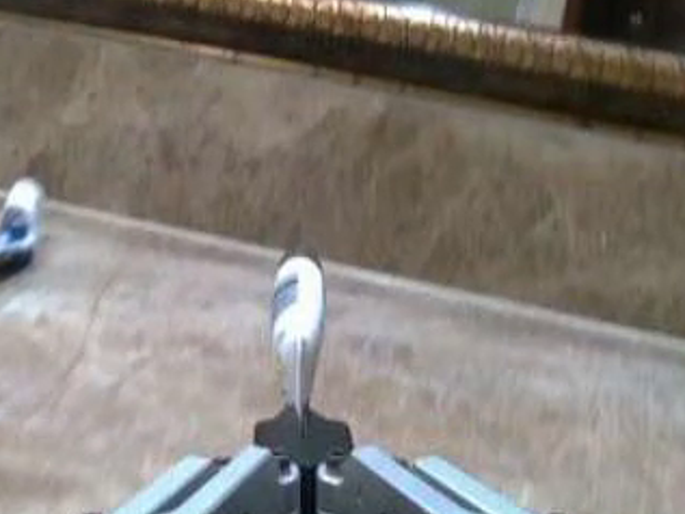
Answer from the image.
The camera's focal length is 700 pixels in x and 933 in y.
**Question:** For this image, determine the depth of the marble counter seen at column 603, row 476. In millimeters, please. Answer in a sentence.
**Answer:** From the lens, the marble counter seen at column 603, row 476 is about 425mm away.

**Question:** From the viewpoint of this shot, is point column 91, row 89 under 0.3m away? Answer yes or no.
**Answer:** no

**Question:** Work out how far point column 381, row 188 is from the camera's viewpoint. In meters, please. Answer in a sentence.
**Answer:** Seen from the camera, point column 381, row 188 lies at a depth of 0.631m.

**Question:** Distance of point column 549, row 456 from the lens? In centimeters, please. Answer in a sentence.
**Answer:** The z-distance from the camera to point column 549, row 456 is 43.2cm.

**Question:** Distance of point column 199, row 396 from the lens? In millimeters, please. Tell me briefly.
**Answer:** The camera is separated from point column 199, row 396 by 407mm.

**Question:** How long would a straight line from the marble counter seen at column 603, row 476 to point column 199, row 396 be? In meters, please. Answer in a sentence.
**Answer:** The marble counter seen at column 603, row 476 and point column 199, row 396 are 0.235m apart.

